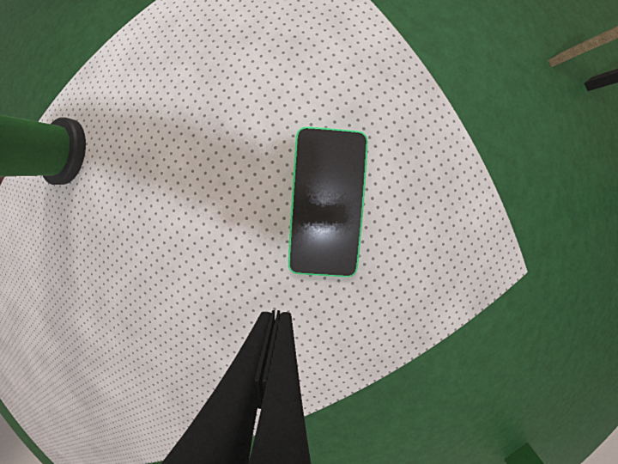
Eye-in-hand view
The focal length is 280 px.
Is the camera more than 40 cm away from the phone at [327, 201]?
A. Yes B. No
B.

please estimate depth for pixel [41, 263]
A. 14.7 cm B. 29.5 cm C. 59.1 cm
B.

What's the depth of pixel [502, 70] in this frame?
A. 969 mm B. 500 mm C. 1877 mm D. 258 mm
A.

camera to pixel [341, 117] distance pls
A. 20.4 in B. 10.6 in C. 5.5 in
B.

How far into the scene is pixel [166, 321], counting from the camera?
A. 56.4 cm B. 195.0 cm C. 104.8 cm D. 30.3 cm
D.

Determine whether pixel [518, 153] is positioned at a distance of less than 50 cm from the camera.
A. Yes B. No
B.

